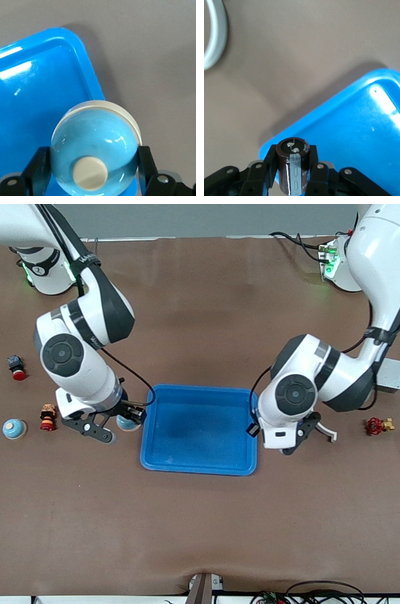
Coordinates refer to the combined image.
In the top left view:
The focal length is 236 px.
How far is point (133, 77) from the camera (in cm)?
32.5
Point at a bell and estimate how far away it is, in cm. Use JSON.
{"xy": [91, 158], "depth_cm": 12.7}
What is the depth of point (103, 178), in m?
0.126
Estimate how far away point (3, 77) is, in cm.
33.3
